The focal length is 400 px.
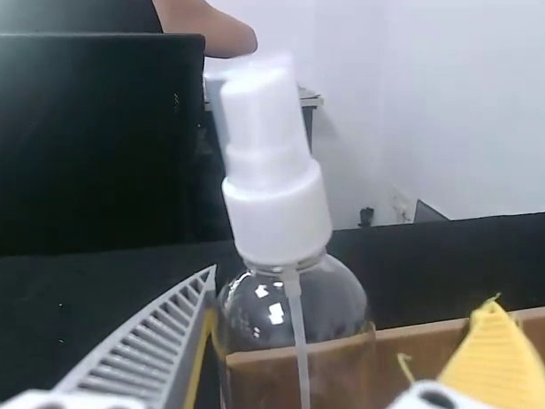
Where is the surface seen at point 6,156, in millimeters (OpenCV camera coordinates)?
(-343, -62, 511)

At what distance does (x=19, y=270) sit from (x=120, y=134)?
0.282m

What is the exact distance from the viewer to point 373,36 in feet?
5.036

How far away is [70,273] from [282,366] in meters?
0.247

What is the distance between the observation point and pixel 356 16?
1.535m

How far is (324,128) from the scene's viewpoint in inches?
66.35

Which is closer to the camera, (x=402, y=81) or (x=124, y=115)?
(x=124, y=115)

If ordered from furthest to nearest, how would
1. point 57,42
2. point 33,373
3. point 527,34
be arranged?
1. point 527,34
2. point 57,42
3. point 33,373

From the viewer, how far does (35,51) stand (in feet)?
1.562

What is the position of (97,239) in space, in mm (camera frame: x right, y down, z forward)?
(-262, 52, 599)

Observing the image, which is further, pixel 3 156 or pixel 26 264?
pixel 3 156

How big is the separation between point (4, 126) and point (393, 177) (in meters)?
1.328

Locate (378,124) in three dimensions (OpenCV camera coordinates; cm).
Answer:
(42.4, -32.1, 162.9)

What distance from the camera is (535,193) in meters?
0.915

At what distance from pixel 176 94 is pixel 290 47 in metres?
1.220

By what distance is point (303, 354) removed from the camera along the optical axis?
0.342 feet

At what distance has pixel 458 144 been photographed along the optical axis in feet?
3.807

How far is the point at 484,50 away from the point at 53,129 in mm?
1006

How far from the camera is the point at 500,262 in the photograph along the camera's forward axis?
0.319 m

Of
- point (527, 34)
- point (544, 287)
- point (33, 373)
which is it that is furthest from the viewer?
point (527, 34)

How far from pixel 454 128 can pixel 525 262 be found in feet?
3.133

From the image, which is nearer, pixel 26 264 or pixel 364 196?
pixel 26 264

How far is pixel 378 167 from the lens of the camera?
169.1 cm
